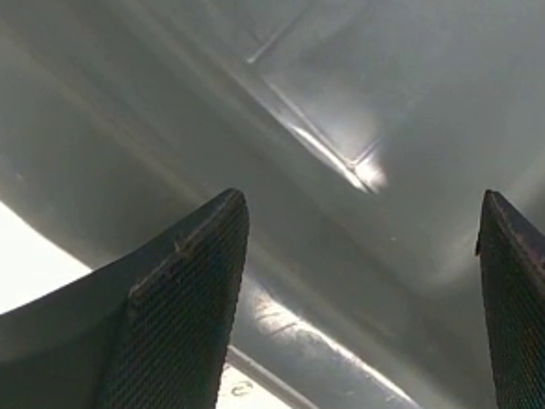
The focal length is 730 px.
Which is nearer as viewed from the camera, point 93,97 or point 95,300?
point 95,300

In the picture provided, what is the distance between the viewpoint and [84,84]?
5.91 inches

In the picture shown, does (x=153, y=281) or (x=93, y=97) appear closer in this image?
(x=153, y=281)

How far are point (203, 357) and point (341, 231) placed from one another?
206mm

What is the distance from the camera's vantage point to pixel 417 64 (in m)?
0.32

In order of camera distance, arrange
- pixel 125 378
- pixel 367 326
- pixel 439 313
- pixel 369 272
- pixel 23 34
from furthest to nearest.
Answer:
pixel 439 313
pixel 369 272
pixel 367 326
pixel 23 34
pixel 125 378

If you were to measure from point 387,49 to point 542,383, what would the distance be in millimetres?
246

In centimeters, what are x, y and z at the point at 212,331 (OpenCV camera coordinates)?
(-0.9, 2.0, 12.3)

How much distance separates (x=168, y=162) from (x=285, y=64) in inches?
5.94

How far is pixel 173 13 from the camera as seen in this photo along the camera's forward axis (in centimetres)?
27.9

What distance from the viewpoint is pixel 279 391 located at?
184 millimetres

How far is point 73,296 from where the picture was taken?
97 millimetres

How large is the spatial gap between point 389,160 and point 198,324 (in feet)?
0.75

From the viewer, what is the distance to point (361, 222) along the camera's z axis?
33.3 cm

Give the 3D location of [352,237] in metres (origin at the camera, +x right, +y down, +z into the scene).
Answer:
(0.036, 0.014, 0.327)

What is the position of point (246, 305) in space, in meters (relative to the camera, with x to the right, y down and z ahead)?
(-0.005, 0.022, 0.171)

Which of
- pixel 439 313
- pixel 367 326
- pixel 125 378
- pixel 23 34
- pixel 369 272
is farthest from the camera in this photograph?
pixel 439 313

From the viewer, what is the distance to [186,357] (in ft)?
0.36

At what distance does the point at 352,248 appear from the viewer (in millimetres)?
317

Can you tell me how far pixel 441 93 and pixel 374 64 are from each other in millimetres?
38

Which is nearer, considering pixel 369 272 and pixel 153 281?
pixel 153 281

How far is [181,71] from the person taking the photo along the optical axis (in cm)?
28.0

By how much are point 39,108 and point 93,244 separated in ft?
0.10
